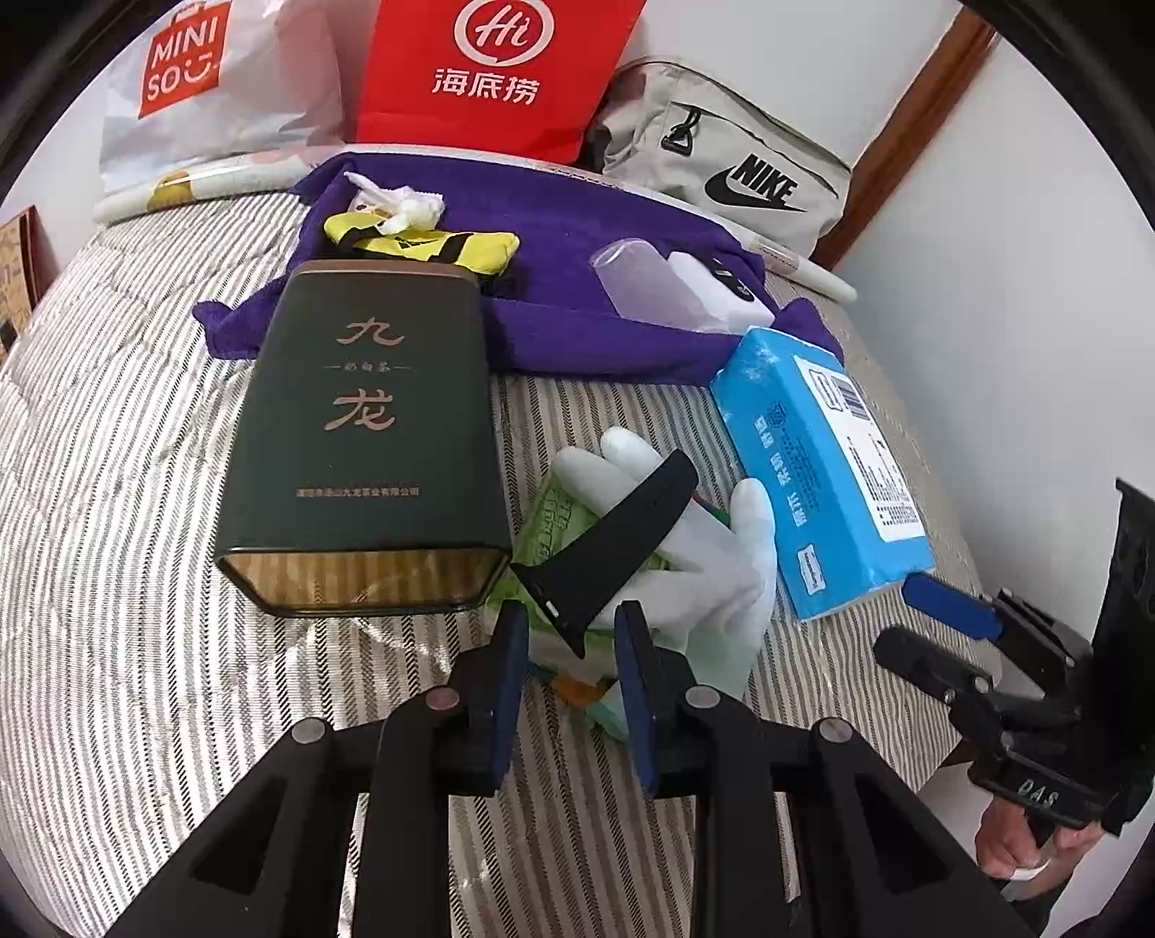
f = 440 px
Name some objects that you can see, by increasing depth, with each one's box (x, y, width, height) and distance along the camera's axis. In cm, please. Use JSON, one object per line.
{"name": "white glove", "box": [552, 447, 212, 204], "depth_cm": 16.1}
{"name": "white glove", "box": [589, 427, 188, 311], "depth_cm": 17.0}
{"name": "blue tissue pack", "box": [710, 328, 224, 292], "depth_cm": 17.1}
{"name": "purple towel", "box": [193, 153, 649, 232], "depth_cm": 19.3}
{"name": "white glove", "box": [344, 171, 101, 65], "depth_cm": 19.9}
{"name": "yellow black pouch", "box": [324, 212, 196, 66], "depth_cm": 20.1}
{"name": "beige nike bag", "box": [589, 60, 261, 197], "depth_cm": 32.7}

